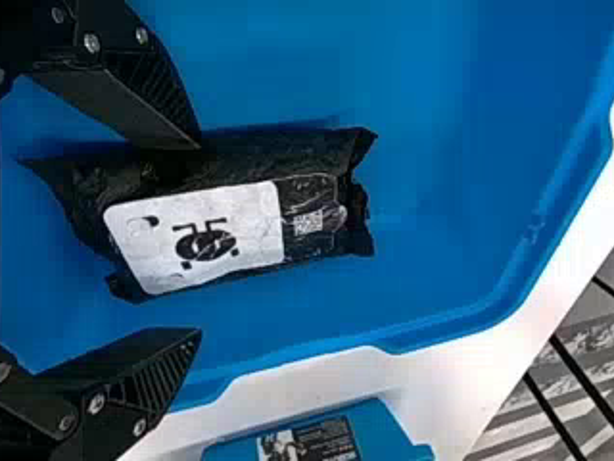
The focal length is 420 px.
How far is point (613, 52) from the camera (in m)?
0.138
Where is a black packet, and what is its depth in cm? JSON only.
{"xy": [240, 208], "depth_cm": 17.9}
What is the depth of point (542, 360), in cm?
284.5
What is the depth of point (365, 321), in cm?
21.5
